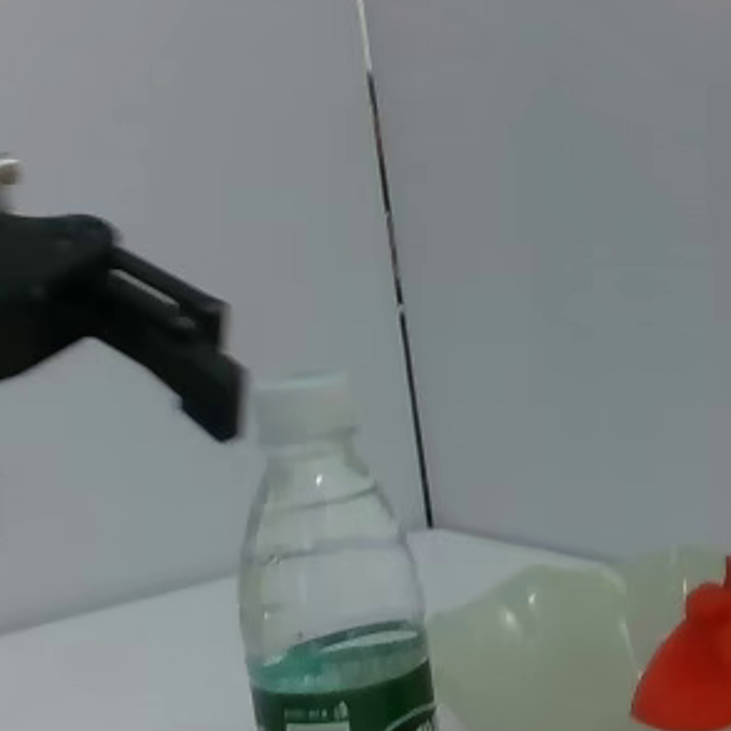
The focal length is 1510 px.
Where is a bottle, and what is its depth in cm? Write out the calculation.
Position in the image: (333, 607)
Edge pixels: (249, 666), (428, 646)
Span in pixels = sqrt((428 - 249)^2 + (666 - 646)^2) = 180 px
Physical span: about 5.7 cm
Distance = focal length * physical span / span in pixels = 1510 * 5.7 / 180 = 47.8 cm
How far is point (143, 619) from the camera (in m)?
0.919
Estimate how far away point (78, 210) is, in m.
0.954
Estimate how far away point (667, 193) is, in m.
0.821
